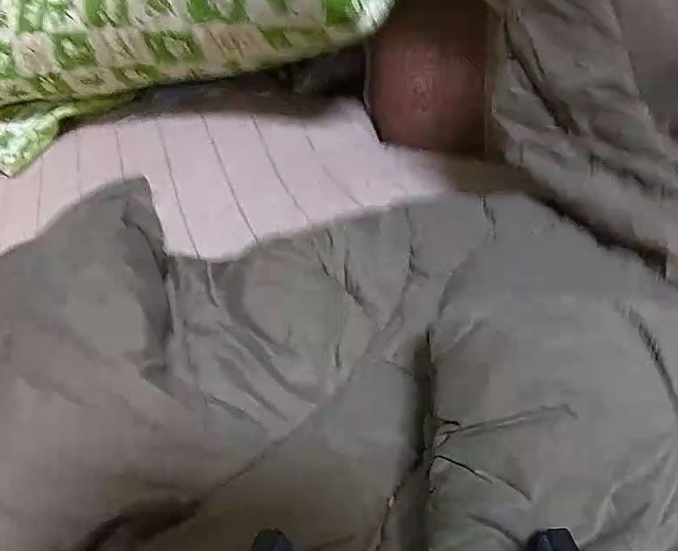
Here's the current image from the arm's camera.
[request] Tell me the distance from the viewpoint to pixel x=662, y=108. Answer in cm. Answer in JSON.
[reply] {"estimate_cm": 28.6}
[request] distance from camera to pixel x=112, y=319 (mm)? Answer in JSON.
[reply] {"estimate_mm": 163}
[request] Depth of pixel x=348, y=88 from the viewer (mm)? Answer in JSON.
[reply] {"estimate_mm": 486}
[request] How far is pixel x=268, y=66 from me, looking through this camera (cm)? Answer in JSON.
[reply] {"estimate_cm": 41.5}
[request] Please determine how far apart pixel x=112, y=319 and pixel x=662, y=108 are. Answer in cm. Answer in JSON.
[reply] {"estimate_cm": 31.9}
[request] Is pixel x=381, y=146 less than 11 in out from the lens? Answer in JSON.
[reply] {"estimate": false}
